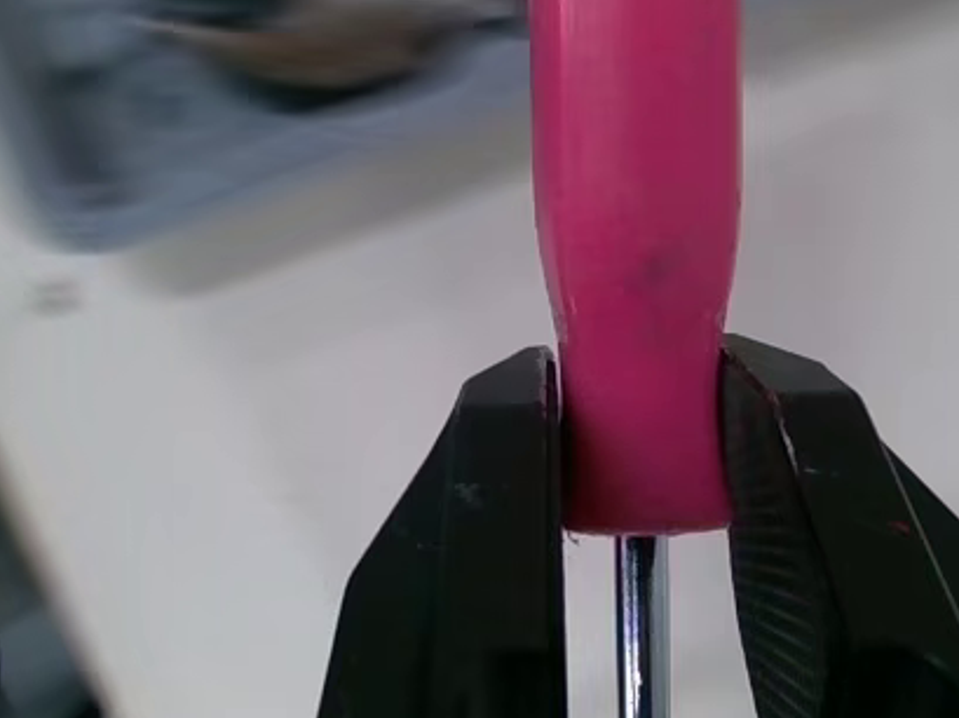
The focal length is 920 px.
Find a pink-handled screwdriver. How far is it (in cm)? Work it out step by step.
Position in the image: (636, 87)
Edge pixels: (552, 295), (728, 295)
Apparent span = 728 − 552 = 176 px
True span ≈ 1.7 cm
Distance from the camera = focal length × true span / apparent span = 920 × 1.7 / 176 = 8.9 cm
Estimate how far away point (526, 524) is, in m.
0.067
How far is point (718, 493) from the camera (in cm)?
8.9
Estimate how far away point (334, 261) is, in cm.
19.2
